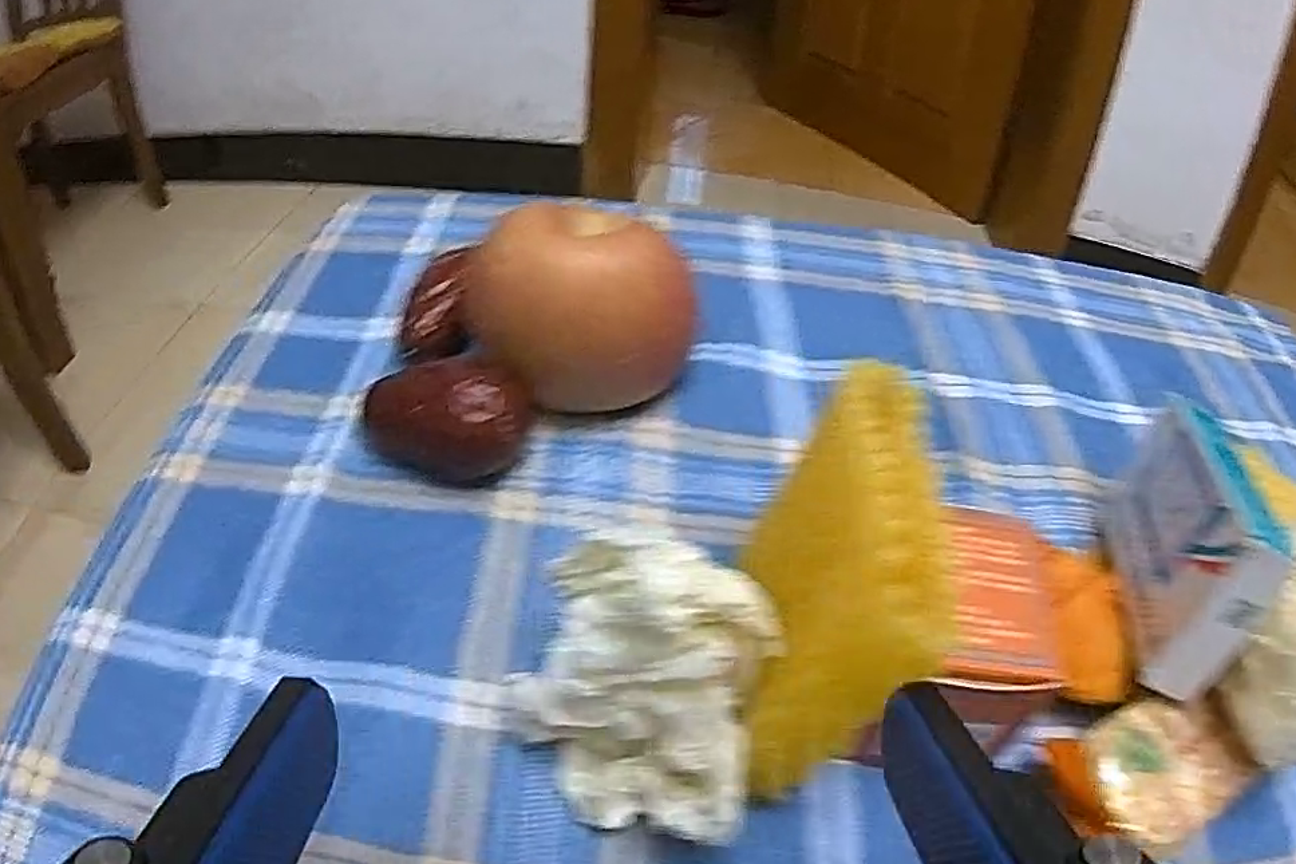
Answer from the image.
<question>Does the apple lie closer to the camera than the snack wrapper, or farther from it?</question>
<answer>farther</answer>
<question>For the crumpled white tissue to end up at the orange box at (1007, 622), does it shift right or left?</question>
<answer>right</answer>
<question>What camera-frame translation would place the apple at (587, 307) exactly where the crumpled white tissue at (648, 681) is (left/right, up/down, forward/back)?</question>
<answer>right: 0.015 m; down: 0.089 m; back: 0.082 m</answer>
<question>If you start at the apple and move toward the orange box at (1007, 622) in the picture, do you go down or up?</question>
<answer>down</answer>
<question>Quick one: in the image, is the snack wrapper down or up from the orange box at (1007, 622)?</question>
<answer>down</answer>
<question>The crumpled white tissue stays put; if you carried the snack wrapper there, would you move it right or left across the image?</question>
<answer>left</answer>
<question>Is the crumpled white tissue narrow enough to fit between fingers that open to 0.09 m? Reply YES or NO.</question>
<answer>YES</answer>
